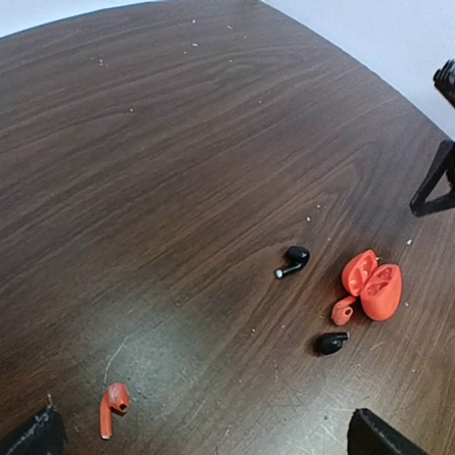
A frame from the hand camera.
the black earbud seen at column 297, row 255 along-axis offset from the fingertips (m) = 0.165
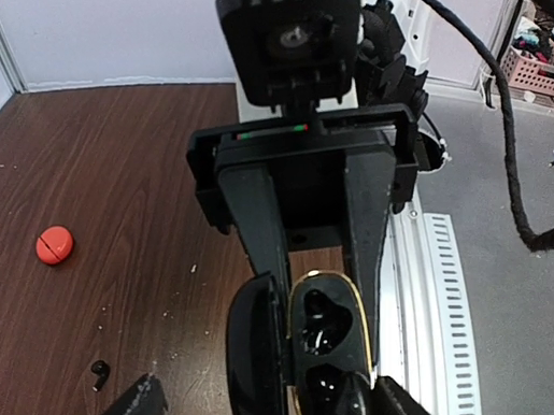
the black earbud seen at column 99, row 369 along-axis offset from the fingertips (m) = 0.157
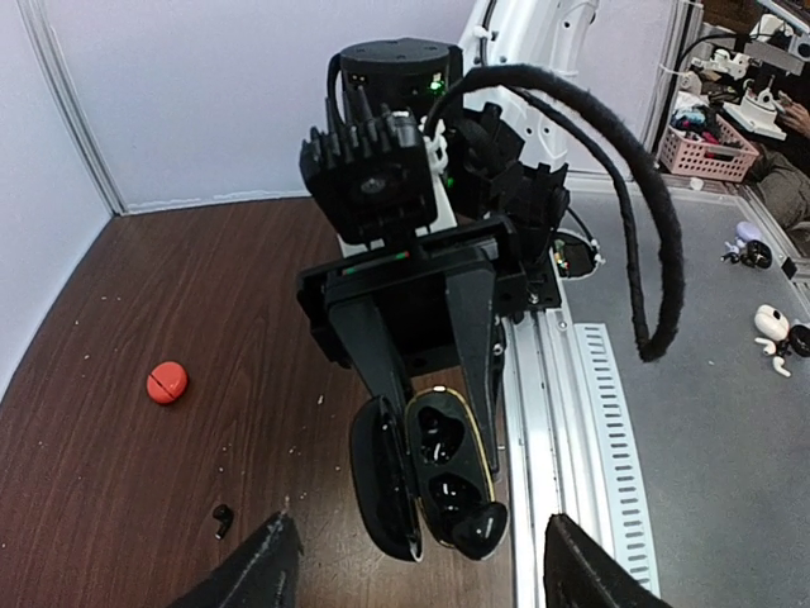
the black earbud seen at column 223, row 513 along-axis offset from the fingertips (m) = 0.166
